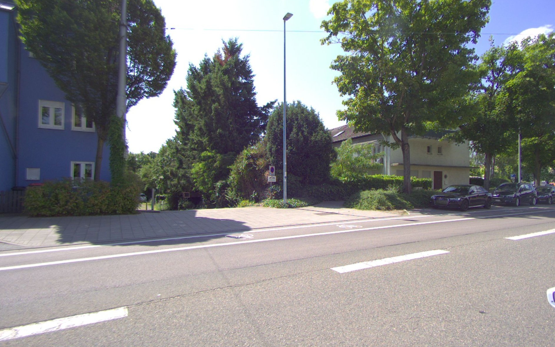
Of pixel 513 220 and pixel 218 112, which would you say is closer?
pixel 513 220

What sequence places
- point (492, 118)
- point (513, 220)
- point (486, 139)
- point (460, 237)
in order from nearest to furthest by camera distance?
point (460, 237) < point (513, 220) < point (492, 118) < point (486, 139)

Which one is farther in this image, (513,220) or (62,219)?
(513,220)

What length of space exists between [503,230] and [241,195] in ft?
62.1

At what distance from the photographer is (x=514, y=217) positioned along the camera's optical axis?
38.3 feet

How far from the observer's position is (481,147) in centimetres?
2301

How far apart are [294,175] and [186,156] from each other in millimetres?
16020

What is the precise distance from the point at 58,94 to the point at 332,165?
18.4 meters

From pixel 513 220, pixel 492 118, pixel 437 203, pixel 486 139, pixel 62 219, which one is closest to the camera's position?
pixel 62 219

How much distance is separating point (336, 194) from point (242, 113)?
1649cm

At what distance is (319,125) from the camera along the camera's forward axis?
19.3 m

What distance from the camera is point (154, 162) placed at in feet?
168

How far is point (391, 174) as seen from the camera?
27.8 metres

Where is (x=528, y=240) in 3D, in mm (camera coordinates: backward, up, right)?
(-7056, -1567, 6156)

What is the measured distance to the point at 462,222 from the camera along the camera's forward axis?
399 inches

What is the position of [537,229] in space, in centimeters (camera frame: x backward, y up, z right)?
(-867, -161, 782)

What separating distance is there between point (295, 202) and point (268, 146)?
177 inches

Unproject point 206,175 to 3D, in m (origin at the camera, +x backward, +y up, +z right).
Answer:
(-29.05, -0.17, -7.05)

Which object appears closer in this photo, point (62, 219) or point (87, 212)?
point (62, 219)

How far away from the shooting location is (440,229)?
27.6 feet

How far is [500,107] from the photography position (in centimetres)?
2211

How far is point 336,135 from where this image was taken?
39660mm

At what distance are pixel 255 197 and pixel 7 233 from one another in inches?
539
